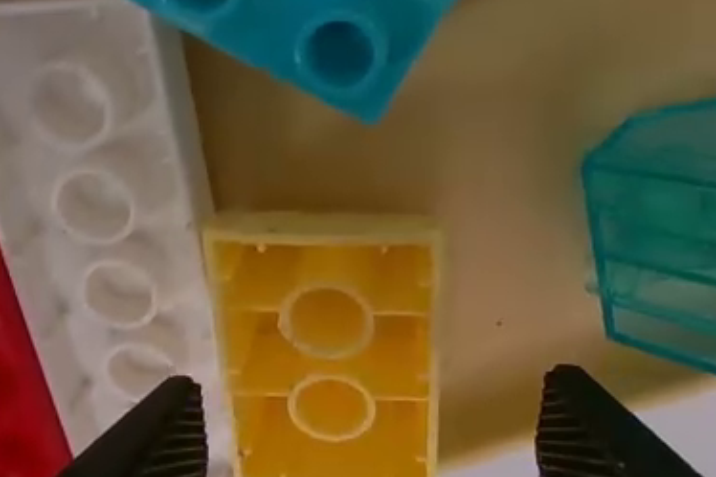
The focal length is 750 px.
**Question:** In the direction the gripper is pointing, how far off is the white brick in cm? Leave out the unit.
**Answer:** 2.6

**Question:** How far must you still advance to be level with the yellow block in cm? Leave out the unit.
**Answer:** 1.6

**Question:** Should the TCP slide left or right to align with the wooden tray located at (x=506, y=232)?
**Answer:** right

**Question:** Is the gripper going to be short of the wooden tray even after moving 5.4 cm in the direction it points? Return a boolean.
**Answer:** False

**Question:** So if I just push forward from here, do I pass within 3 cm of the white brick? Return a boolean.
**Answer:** False

